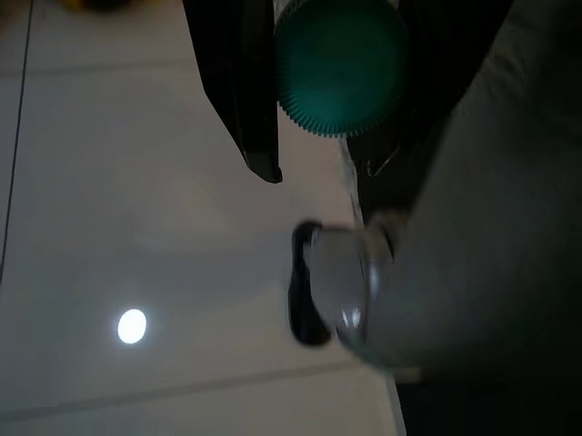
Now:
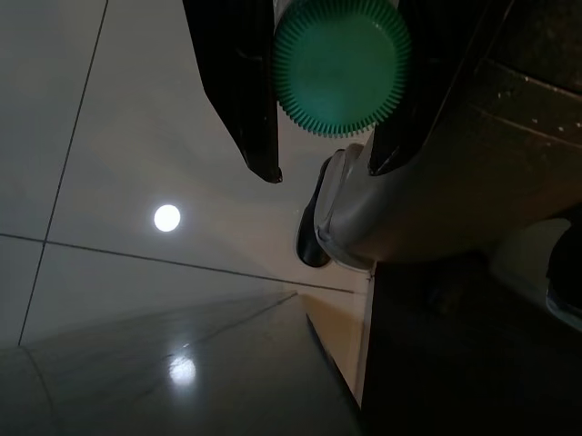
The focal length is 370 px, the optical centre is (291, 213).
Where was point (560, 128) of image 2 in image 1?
moved
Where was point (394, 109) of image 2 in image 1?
on the gripper
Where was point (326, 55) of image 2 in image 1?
moved
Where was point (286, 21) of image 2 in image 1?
on the gripper
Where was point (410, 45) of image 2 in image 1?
on the gripper
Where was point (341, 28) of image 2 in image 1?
moved
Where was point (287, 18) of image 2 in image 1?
on the gripper
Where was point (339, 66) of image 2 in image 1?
moved
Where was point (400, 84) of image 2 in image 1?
on the gripper
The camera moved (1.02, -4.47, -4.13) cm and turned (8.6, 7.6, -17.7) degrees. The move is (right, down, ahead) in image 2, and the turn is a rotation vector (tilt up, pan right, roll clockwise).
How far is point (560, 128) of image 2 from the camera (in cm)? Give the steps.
Match in image 1: it moved, so can't triangulate
Depth ≈ 8.4 cm
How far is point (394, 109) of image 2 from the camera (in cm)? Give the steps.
Match in image 1: it moves with the camera, so can't triangulate
Depth ≈ 7.9 cm
